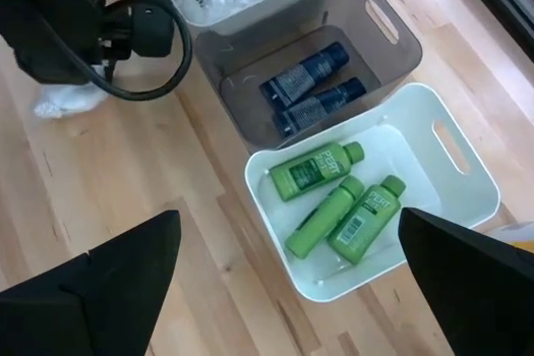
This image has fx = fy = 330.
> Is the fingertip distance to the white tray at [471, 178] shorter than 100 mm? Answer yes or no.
no
